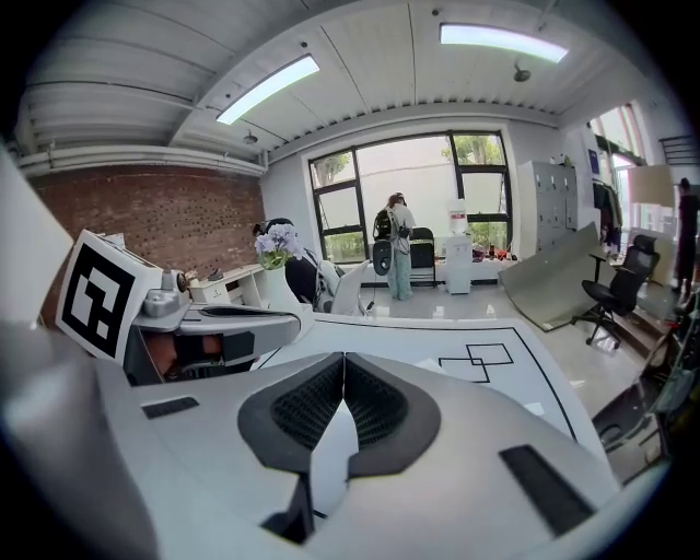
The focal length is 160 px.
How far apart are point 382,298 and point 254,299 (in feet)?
6.795

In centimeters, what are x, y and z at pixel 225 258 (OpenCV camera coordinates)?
(-208.1, -25.9, 246.2)

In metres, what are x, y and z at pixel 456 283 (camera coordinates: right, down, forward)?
(1.562, 0.144, 2.101)

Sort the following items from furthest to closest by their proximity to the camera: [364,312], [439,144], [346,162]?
[346,162]
[439,144]
[364,312]

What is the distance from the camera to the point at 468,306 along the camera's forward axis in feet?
5.874

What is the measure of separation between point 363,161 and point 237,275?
2.821m

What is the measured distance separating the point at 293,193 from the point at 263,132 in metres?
1.206

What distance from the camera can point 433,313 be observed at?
1.826 m

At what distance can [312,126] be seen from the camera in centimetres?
215.4

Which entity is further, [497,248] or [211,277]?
[497,248]

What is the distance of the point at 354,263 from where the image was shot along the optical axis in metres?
3.258

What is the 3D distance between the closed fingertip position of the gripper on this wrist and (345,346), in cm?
32.8

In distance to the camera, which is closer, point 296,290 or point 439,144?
point 296,290

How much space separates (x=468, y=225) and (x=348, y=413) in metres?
3.167

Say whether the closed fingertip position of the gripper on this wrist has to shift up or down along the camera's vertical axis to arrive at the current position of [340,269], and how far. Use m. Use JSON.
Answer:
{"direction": "up", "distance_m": 0.084}

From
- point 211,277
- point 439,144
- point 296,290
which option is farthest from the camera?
point 439,144

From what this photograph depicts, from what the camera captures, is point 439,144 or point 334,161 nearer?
point 439,144

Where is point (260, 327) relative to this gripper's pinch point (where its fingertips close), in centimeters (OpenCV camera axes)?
(-6.1, -1.0, 1.2)

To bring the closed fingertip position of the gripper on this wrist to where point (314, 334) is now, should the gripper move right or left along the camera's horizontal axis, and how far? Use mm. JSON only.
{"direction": "left", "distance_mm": 91}

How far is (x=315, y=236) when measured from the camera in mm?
3150

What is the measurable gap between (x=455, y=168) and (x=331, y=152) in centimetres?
219.5

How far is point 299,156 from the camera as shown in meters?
2.660

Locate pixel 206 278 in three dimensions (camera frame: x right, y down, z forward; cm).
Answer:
(-220.2, 7.3, 212.2)

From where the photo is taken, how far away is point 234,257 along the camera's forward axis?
2622mm

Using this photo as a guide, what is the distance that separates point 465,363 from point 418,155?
313.3 cm

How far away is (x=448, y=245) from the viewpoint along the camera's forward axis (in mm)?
2055

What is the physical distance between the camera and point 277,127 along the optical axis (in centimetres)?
197.7
